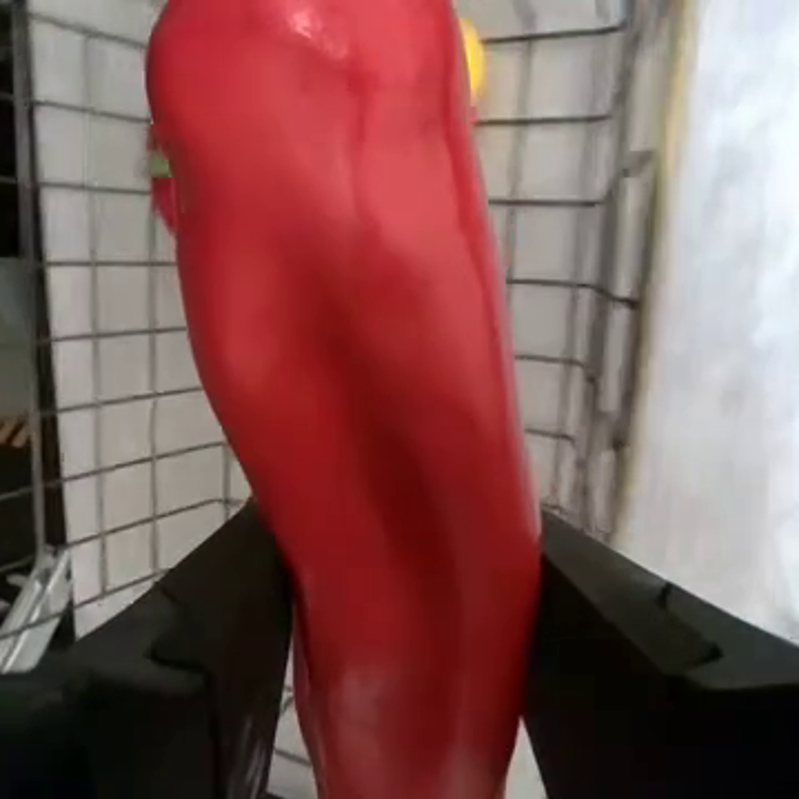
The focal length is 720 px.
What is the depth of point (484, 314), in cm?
7.2
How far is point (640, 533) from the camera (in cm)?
27.0
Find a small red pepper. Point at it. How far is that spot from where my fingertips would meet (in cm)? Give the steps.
Where the fingertips would meet: pixel (392, 528), depth ≈ 10.9 cm
Small red pepper: pixel (307, 92), depth ≈ 6.5 cm
Forward = object depth - fingertip depth = 6.5 - 10.9 = -4.4 cm
Right of the fingertips ≈ -1.2 cm
Down from the fingertips ≈ -4.7 cm
Straight-line distance = sqrt(forward^2 + right^2 + down^2) = sqrt((-4.4)^2 + (-1.2)^2 + (-4.7)^2) = 6.5 cm
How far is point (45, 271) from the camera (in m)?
0.390
